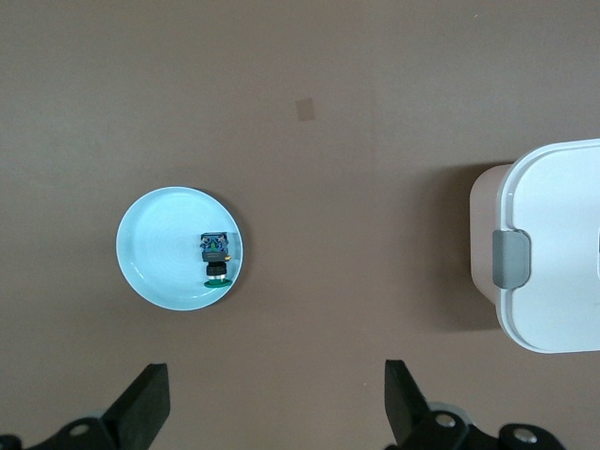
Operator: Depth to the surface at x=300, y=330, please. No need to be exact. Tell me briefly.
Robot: 57 cm from the camera.
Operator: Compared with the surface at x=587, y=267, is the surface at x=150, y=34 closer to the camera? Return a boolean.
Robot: false
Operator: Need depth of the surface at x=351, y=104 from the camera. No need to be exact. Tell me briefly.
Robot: Depth: 52 cm.
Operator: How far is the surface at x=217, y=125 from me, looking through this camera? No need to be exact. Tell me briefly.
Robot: 52 cm.
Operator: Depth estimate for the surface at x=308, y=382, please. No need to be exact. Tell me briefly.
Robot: 58 cm.
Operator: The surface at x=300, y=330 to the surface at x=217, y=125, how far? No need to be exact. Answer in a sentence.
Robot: My estimate is 33 cm.
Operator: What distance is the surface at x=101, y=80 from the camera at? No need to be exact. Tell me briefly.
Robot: About 52 cm from the camera.
